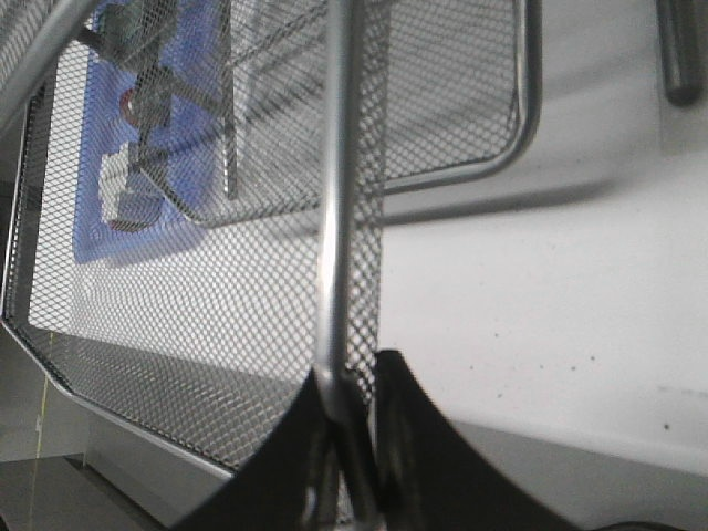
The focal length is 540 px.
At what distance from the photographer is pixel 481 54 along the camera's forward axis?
225 millimetres

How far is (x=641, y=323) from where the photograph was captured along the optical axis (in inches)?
6.84

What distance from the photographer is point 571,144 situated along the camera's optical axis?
0.196m

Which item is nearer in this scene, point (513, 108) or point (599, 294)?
point (513, 108)

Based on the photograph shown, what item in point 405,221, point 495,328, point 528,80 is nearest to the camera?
point 528,80

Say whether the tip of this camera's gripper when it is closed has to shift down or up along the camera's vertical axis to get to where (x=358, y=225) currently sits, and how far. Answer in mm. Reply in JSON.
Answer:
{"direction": "up", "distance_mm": 37}

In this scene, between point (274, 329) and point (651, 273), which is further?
point (274, 329)

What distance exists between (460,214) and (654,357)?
9.1 centimetres

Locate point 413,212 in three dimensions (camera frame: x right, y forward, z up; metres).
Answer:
(0.029, 0.251, 0.018)

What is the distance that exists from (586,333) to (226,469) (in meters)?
0.141

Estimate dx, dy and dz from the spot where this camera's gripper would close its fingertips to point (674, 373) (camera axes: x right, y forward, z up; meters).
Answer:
(0.095, 0.049, -0.004)

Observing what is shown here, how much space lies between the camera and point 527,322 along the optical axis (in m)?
0.203

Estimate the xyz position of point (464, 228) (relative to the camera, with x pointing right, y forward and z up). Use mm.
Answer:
(48, 228, 10)

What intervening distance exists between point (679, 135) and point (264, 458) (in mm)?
161

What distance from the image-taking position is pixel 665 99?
174mm

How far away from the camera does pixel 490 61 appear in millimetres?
222

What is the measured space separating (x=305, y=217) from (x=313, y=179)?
0.061 feet

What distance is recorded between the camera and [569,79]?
19.9 centimetres

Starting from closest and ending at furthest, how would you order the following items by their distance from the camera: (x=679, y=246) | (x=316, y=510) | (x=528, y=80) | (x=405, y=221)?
(x=316, y=510)
(x=528, y=80)
(x=679, y=246)
(x=405, y=221)

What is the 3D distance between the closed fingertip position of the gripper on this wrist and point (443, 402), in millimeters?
123

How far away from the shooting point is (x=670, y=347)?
167 mm

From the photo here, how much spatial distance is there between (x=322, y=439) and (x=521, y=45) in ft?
0.373

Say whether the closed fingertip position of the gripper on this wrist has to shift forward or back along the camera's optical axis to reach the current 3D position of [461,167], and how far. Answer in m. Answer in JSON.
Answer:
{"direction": "forward", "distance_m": 0.059}

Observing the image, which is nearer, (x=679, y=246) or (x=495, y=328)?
(x=679, y=246)

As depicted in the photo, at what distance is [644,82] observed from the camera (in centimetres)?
18.0

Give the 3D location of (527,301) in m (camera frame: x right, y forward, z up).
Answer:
(0.066, 0.203, -0.018)

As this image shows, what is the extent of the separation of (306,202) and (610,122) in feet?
0.444
